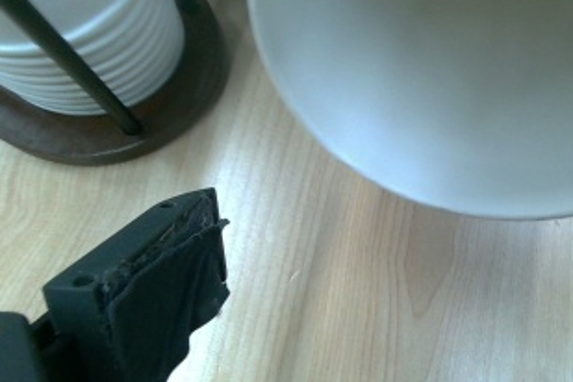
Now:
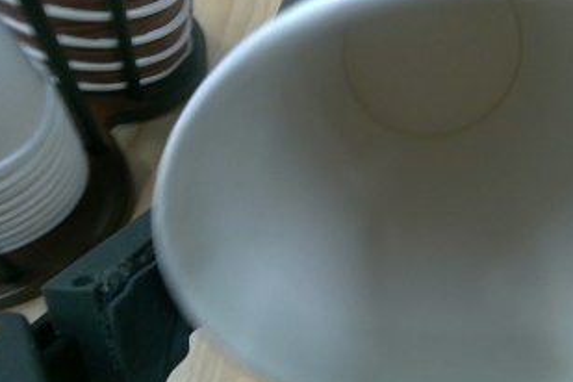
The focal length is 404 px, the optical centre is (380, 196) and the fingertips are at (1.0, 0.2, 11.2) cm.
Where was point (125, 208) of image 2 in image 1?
[221, 70]
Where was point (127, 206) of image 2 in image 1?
[222, 68]
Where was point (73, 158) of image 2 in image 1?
[169, 12]
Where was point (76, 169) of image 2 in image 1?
[174, 25]
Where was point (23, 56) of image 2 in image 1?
out of view
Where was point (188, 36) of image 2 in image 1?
out of view
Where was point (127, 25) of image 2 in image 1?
out of view
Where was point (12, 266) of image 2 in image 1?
[134, 118]
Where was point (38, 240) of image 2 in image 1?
[153, 95]
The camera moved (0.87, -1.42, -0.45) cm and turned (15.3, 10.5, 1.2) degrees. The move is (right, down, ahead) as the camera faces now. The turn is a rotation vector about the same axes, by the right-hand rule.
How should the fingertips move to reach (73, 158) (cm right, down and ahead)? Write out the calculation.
Match in image 1: (169, 12)
Lens distortion: small
Corrected for the turn = (169, 12) rotated by (-15.3, -10.5, -1.2) degrees = (84, 122)
Disparity in y = 122 - 158 = -36 px
Pixels from centre = 122 - 196 = -74 px
Depth = (focal length * move down - pixels from centre * move ahead) / disparity = (404 * (-1.42) - (-74) * (-0.45)) / (-36) = (-573.68 - 33.3) / (-36) = -606.98 / (-36) = 16.9 cm
Right of the camera: about -13.0 cm
Down from the camera: about -1.6 cm
From the fingertips = (right, down, depth) - fingertips = (-13.0, -1.6, 16.9) - (1.0, 0.2, 11.2) = (-14.0, -1.8, 5.7) cm
Is that point where the fingertips would close? no
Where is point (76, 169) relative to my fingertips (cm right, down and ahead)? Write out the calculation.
Match in image 1: (174, 25)
Lens distortion: small
Corrected for the turn = (174, 25) rotated by (-15.3, -10.5, -1.2) degrees = (88, 135)
Disparity in y = 135 - 169 = -34 px
Pixels from centre = 135 - 196 = -61 px
Depth = (focal length * move down - pixels from centre * move ahead) / disparity = (404 * (-1.42) - (-61) * (-0.45)) / (-34) = (-573.68 - 27.45) / (-34) = -601.13 / (-34) = 17.7 cm
Right of the camera = (x - centre x) * depth / focal length = (76 - 380) * 17.7 / 404 = -13.3 cm
Down from the camera = (y - centre y) * depth / focal length = (169 - 196) * 17.7 / 404 = -1.2 cm
From the fingertips = (right, down, depth) - fingertips = (-13.3, -1.2, 17.7) - (1.0, 0.2, 11.2) = (-14.3, -1.4, 6.5) cm
Is that point where the fingertips would close? no
